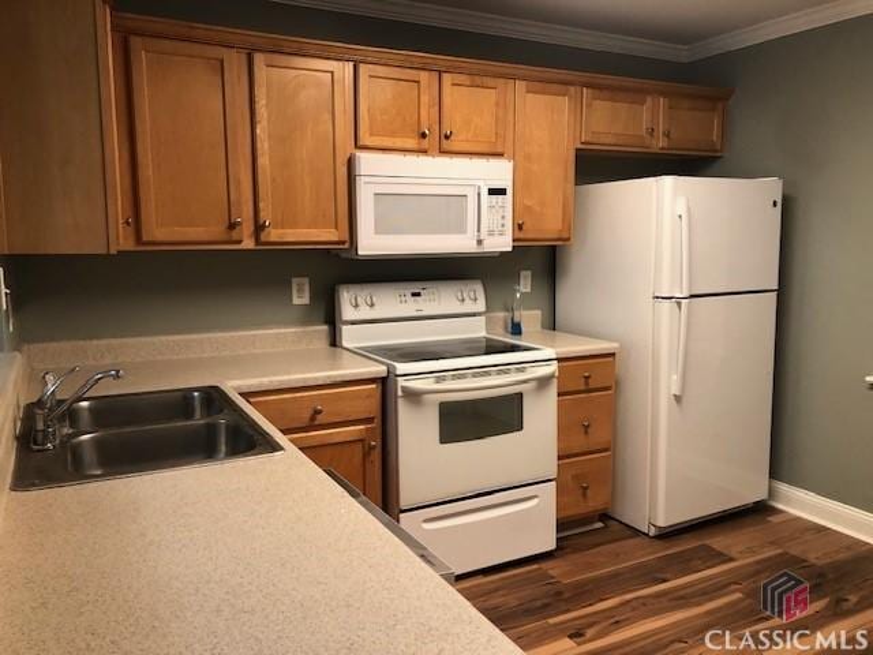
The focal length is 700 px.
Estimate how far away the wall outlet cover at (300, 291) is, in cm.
301.2
